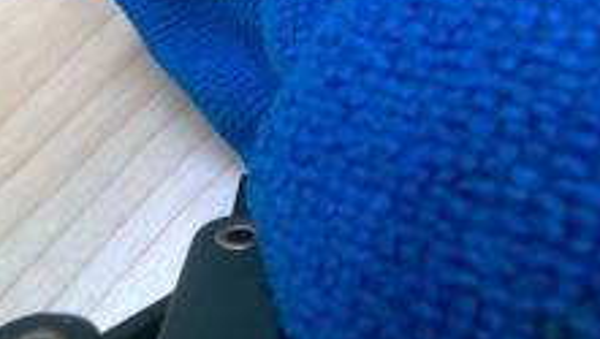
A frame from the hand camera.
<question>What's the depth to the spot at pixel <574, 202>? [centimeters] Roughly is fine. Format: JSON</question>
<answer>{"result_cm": 5}</answer>
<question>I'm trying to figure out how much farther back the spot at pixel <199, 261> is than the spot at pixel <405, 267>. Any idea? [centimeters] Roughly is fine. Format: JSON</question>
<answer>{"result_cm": 2}</answer>
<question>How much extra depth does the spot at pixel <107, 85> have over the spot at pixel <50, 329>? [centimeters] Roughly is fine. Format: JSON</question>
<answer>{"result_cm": 7}</answer>
